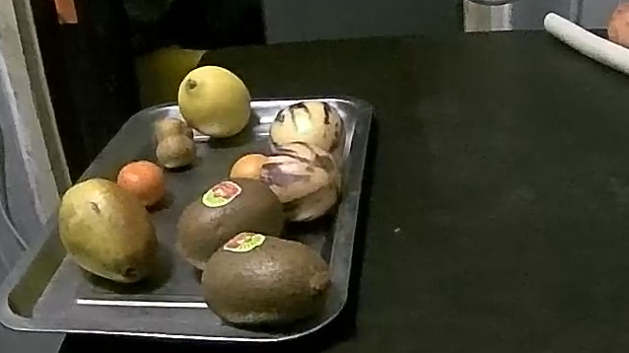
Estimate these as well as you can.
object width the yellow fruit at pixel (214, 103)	2.2 inches
